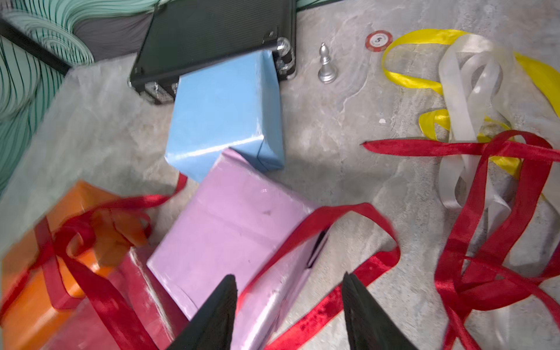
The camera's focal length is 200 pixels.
Asked which side of the silver pawn the red ribbon at (119, 318) is on, which answer would be a lie, right or left?
=> right
Discarding the one that sits lower in the picture, which of the yellow ribbon at (430, 37) or the red ribbon at (119, 318) is kept?
=> the yellow ribbon
Tapping the red ribbon at (119, 318) on its left edge sends it which way, toward the centre or away from the centre of the image?
=> toward the centre
Imagine arms parked at each side of the frame. Which arm, right or left, would need to stretch less to reach the yellow ribbon at (430, 37)?
=> right
Facing the camera, which way do I nudge the yellow ribbon at (430, 37) so it gets nearer the silver pawn, my right or left?
=> right
If the red ribbon at (119, 318) and the yellow ribbon at (430, 37) were slid sideways until both sat on one line of sight from the camera, which would be hidden behind the other, the yellow ribbon at (430, 37) or the red ribbon at (119, 318)?
=> the yellow ribbon
